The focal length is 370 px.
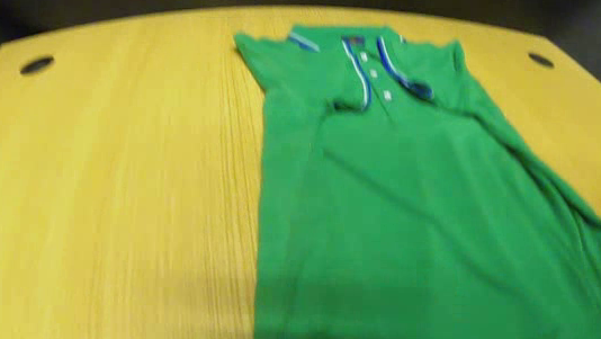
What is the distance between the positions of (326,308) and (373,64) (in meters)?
0.299

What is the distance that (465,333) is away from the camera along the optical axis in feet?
0.545

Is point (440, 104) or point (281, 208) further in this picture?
point (440, 104)

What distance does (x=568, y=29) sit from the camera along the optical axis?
0.534m

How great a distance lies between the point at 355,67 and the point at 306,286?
0.272 metres

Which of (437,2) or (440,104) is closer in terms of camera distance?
(440,104)

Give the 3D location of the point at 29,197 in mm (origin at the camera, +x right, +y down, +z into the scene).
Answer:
(-208, 17, 220)

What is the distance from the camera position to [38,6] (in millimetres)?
422

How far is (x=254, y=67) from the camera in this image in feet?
1.136

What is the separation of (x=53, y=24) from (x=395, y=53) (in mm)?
546

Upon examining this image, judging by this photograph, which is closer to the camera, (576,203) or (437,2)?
(576,203)

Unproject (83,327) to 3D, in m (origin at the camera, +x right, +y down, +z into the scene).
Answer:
(-0.123, 0.095, 0.156)

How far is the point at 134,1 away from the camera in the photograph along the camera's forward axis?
47.8 centimetres

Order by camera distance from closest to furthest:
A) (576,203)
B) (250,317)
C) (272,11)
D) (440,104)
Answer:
(250,317) → (576,203) → (440,104) → (272,11)

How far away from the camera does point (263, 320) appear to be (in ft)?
0.559

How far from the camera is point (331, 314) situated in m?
0.174

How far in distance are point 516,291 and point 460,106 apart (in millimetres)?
215

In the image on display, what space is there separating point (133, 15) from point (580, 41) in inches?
33.07

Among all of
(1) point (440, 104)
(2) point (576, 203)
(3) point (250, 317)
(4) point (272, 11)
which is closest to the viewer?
(3) point (250, 317)

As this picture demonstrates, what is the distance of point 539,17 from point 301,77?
0.574 m

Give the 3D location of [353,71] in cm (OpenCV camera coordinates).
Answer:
(5.4, -11.6, 35.9)

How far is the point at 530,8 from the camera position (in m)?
0.536

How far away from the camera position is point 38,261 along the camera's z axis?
0.598ft
